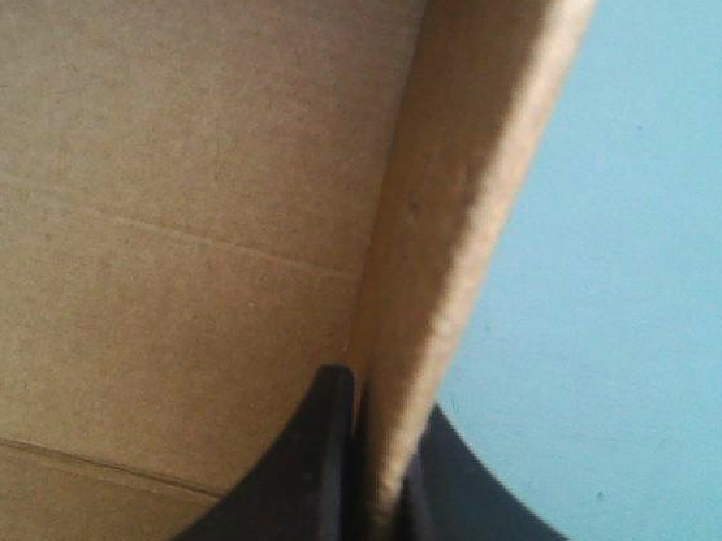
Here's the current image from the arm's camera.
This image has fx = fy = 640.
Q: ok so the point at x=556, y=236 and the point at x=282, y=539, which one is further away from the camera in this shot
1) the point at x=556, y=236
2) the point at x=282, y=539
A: 1)
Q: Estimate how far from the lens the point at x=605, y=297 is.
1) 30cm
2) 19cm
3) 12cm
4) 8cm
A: 1)
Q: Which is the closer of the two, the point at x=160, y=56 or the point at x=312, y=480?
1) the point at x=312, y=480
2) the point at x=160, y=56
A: 1)
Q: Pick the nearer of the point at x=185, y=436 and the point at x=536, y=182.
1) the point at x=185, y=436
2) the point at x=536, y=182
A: 1)
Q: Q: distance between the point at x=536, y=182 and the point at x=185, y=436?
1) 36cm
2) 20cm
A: 2)
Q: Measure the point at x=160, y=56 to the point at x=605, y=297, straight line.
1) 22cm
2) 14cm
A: 1)
